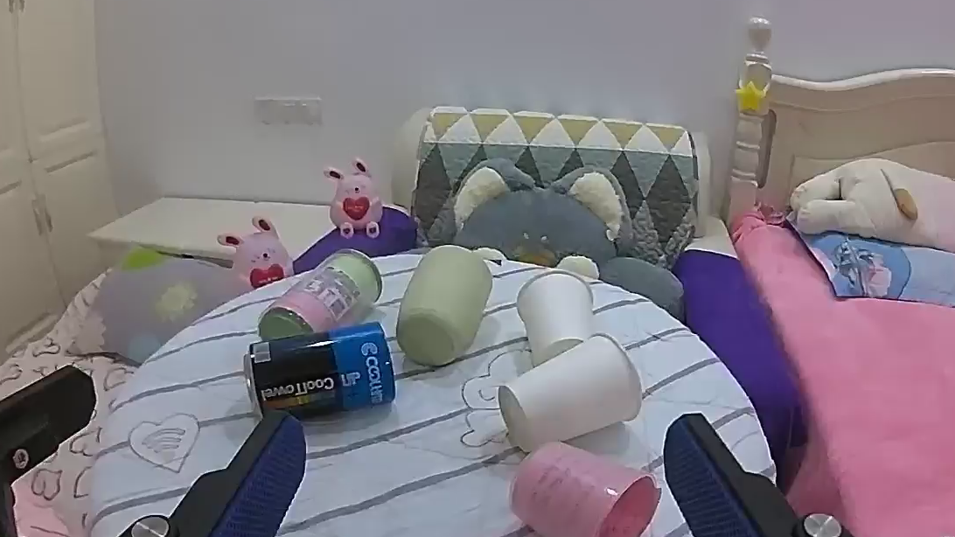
Which would the camera see as farther away: the green cup located at (449, 289) or the pink cup located at (586, 502)?
Answer:
green cup
gripper aperture needed for the blue-black can (cm)? Number only.
Answer:
6.0
i wonder if the green cup located at (449, 289) is wider than 4 cm
Answer:
yes
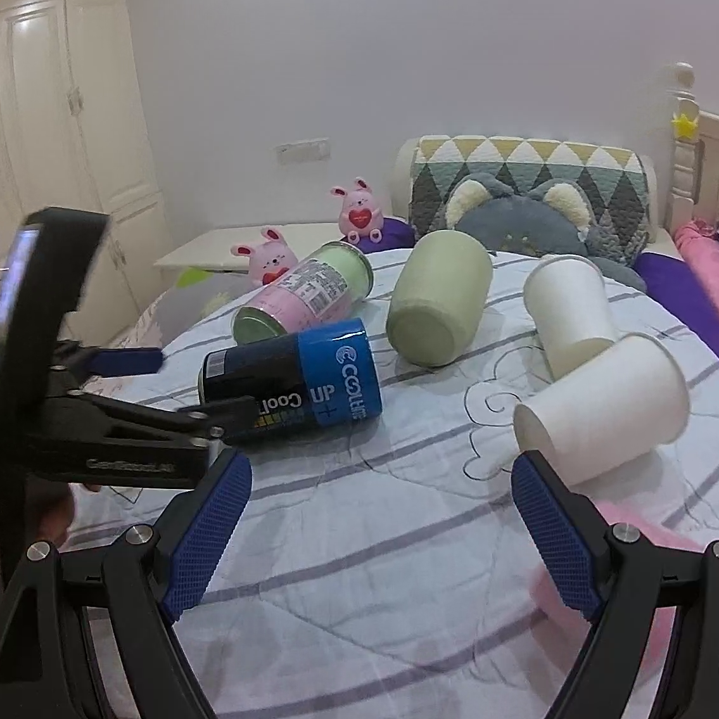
Which would the camera see as farther away: the green cup or the blue-black can located at (307, 379)?
Answer:
green cup
